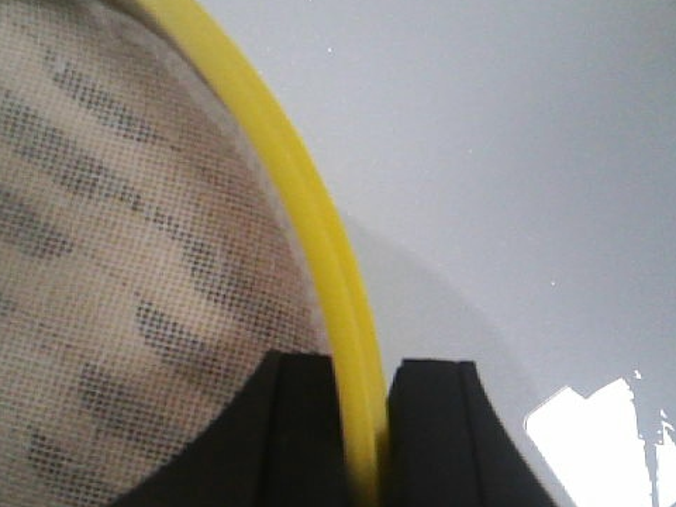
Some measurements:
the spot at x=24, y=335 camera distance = 148 millimetres.
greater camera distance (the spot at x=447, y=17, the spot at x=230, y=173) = The spot at x=447, y=17.
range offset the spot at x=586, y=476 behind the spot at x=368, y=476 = 134 millimetres.
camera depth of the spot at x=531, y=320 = 233 millimetres.
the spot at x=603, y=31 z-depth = 249 millimetres.
